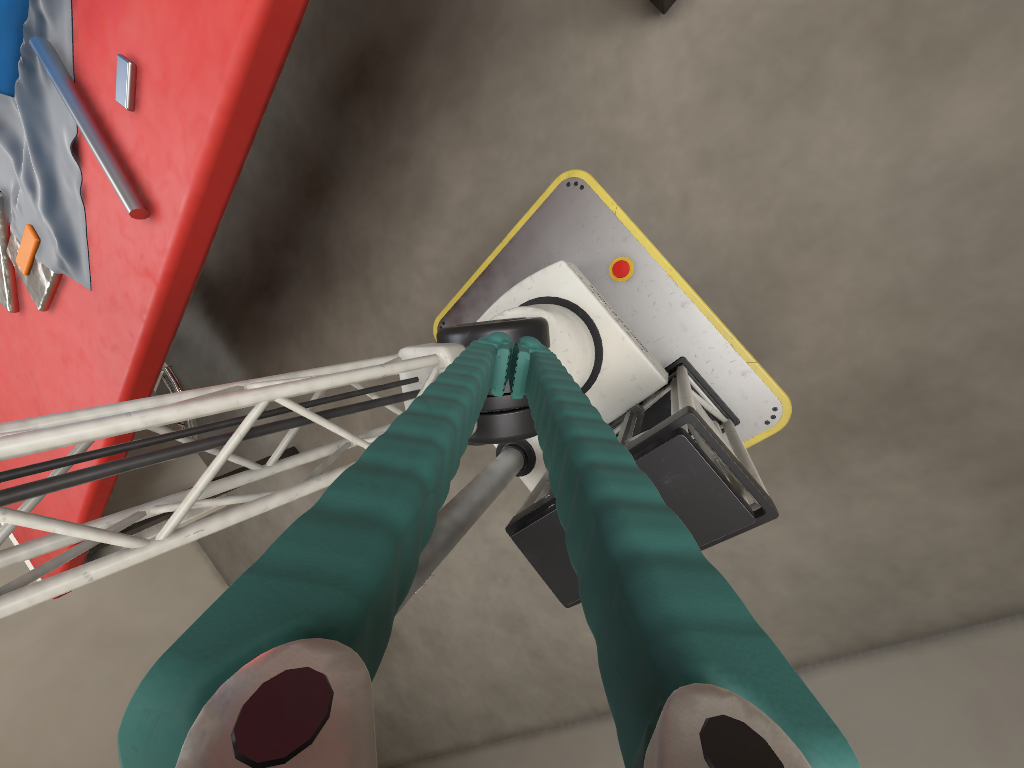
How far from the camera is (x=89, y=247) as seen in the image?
1.726 ft

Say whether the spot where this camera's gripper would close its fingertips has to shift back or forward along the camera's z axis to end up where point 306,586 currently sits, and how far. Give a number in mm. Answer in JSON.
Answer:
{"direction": "back", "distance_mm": 243}

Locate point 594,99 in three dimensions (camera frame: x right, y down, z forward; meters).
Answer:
(0.209, -0.721, 0.915)

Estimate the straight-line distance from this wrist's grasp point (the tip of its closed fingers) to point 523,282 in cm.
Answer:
41.0

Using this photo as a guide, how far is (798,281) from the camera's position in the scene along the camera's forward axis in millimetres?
836

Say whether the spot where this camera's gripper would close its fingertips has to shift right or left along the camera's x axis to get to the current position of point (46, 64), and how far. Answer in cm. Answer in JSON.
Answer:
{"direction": "left", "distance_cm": 55.7}

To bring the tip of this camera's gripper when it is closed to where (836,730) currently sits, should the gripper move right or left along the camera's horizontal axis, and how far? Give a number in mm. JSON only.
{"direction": "right", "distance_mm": 47}

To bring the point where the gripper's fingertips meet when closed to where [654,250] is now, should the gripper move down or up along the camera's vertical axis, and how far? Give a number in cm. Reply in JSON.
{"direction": "up", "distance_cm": 23.8}

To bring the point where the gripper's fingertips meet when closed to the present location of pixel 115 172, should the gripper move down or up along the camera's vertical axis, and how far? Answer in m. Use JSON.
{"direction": "up", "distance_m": 0.238}

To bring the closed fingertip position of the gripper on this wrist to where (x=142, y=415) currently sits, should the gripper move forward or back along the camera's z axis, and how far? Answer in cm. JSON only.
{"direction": "back", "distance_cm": 7.9}

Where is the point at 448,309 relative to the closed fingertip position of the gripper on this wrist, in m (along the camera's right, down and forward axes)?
(-0.156, -0.168, 0.592)

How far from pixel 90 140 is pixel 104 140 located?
0.48 inches

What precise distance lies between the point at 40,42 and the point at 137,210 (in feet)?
0.760

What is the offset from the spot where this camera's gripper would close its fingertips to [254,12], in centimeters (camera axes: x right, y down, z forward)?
(-23.3, -32.1, 2.6)

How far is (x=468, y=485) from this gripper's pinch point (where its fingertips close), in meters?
0.355

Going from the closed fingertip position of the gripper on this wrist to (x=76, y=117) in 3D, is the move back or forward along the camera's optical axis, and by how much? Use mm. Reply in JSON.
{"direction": "forward", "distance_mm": 130}

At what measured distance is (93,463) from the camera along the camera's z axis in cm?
69.6

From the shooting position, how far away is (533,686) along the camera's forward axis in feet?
4.738

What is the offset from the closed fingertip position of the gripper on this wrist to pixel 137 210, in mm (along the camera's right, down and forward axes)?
(-452, -193, 134)
